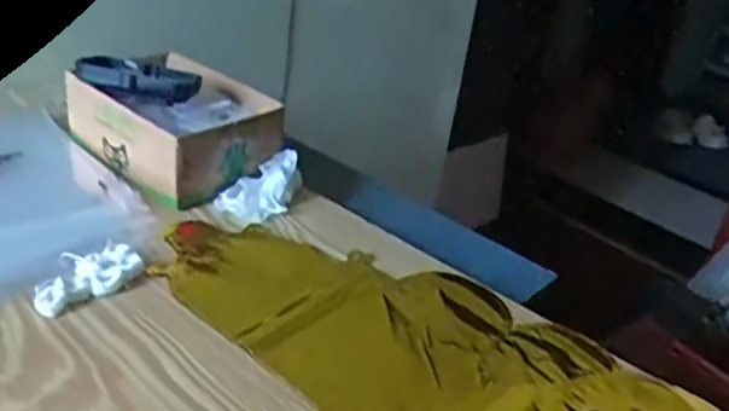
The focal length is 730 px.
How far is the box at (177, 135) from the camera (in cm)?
69.6
